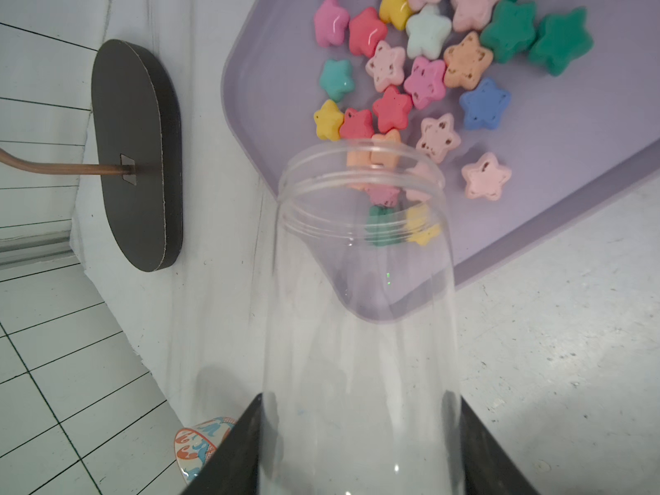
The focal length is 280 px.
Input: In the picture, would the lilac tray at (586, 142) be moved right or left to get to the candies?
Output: left
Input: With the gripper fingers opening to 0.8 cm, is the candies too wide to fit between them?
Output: yes
